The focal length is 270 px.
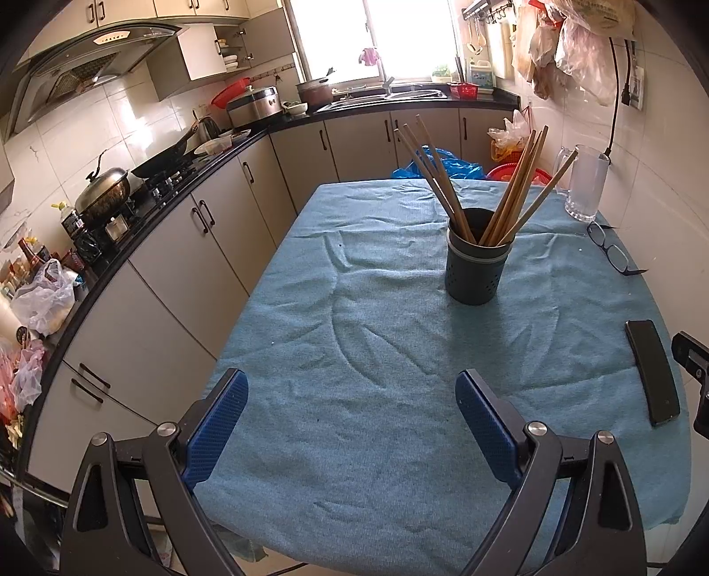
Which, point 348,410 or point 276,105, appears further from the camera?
point 276,105

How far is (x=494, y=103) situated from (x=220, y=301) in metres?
1.67

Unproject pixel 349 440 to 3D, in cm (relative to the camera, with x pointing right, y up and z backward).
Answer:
(-0.3, -14.6, -24.8)

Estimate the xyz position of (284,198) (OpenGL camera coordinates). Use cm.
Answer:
(-44.3, 62.9, -165.1)

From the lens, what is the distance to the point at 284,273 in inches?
17.40

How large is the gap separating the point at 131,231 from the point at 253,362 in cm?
80.8

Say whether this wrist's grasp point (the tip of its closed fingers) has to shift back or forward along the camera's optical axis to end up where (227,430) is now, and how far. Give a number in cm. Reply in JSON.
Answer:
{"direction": "back", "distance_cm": 4.0}

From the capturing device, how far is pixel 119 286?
61.5 cm

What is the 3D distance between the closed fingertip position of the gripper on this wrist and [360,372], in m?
0.18

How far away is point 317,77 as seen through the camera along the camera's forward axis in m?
1.55

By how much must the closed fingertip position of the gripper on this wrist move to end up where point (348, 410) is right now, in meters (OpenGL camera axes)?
(-0.005, -0.087, -0.140)

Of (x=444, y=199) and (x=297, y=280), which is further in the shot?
(x=297, y=280)

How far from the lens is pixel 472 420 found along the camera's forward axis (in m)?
0.09

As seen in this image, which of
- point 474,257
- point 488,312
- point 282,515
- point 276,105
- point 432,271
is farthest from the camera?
point 276,105

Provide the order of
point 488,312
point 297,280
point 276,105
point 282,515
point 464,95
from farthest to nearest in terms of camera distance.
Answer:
point 276,105 → point 464,95 → point 297,280 → point 488,312 → point 282,515

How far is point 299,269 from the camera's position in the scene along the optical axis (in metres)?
0.44

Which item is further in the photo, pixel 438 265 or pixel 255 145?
pixel 255 145

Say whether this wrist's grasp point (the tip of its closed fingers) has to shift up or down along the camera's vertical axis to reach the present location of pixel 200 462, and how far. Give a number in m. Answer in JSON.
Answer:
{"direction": "down", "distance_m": 0.021}

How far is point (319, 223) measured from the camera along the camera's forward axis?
532mm

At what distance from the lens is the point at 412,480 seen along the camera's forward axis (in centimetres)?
20.7

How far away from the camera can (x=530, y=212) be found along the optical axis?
0.23m

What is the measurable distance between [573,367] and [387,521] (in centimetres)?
26.7

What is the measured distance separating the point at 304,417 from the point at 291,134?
5.141 feet

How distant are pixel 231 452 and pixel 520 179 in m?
0.45

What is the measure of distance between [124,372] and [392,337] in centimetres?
85.1

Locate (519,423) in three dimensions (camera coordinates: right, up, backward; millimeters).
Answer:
(56, -43, -71)

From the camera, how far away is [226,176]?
1.09 m
